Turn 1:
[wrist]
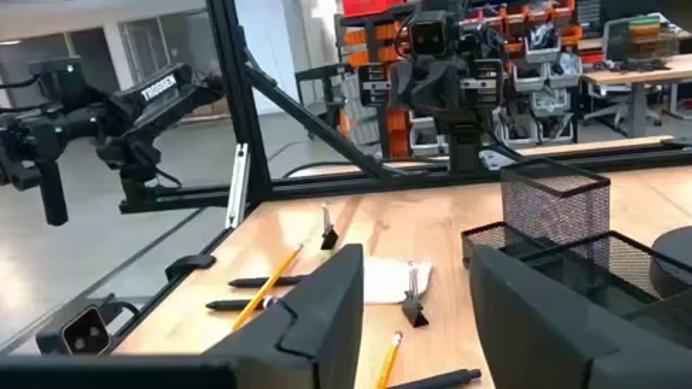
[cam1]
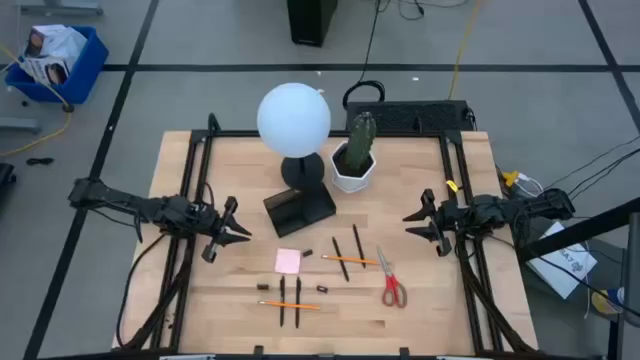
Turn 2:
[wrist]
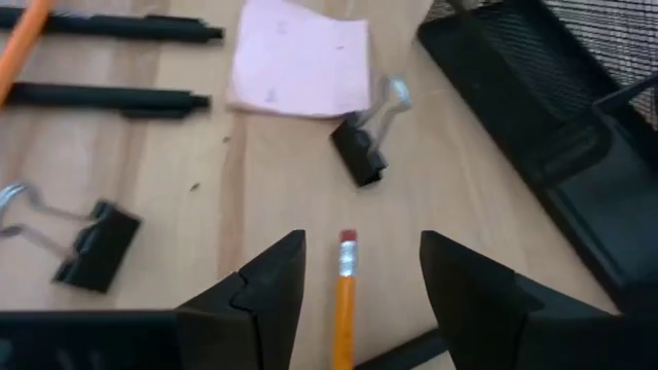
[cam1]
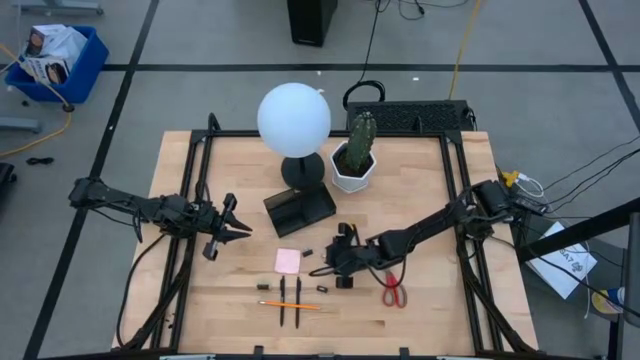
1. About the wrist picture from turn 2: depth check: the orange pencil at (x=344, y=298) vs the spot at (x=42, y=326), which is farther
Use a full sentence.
Of the two, the orange pencil at (x=344, y=298) and the spot at (x=42, y=326), the farther is the orange pencil at (x=344, y=298).
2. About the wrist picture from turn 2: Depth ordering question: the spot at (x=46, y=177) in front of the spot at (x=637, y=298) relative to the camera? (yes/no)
yes
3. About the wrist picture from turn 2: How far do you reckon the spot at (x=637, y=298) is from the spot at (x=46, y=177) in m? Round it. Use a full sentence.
The distance separating the spot at (x=637, y=298) and the spot at (x=46, y=177) is roughly 0.3 m.
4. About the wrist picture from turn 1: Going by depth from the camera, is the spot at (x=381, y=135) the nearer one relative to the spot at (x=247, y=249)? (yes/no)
no
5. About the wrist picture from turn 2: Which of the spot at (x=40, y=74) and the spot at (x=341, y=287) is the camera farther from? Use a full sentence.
Of the pair the spot at (x=40, y=74) and the spot at (x=341, y=287), the one farther out is the spot at (x=40, y=74).
